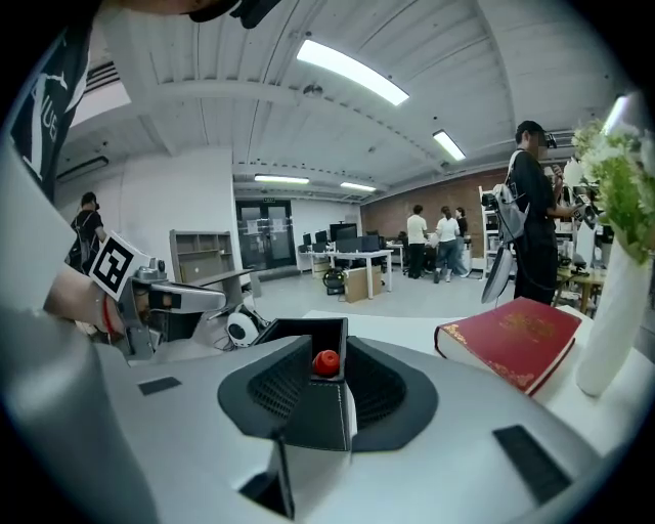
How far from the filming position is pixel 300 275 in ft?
15.912

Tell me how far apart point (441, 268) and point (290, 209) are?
460.9 cm

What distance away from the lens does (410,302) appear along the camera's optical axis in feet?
7.047

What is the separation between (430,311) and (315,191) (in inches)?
177.74

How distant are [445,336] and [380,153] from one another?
383.7 cm

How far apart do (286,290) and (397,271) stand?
3.049 meters

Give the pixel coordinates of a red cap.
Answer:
(325,363)

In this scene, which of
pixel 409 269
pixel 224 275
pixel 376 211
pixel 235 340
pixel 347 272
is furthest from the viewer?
pixel 376 211

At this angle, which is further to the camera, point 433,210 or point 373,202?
point 373,202

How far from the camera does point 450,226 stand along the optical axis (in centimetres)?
256.1

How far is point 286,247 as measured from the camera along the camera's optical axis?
505.3 cm

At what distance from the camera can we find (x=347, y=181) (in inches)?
161.77

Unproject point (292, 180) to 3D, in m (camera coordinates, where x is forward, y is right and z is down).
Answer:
(3.015, -0.764, -1.711)

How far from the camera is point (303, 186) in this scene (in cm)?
423.4

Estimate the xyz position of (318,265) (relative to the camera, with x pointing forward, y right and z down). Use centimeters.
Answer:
(436.7, -27.0, 11.9)

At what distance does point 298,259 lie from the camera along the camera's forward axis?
5.164m

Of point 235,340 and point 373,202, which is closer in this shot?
point 235,340

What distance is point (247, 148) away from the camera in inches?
90.47
